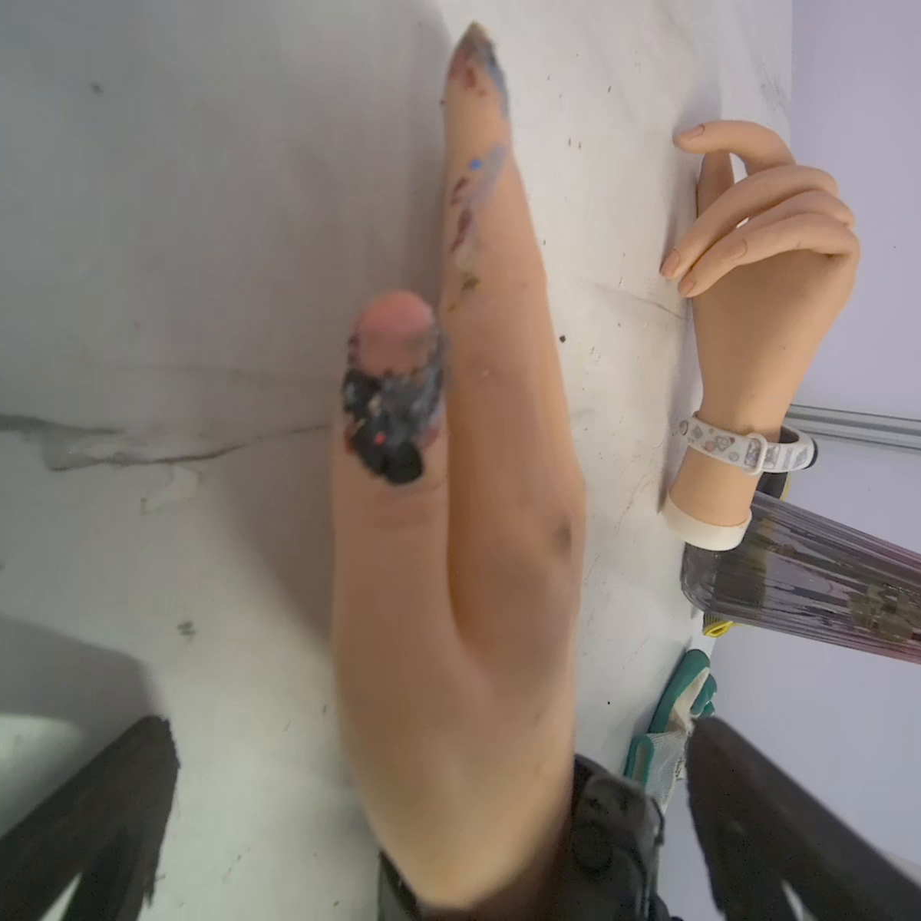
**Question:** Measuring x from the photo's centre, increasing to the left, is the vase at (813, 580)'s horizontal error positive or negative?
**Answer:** negative

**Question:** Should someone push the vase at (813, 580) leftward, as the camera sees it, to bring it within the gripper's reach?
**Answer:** yes

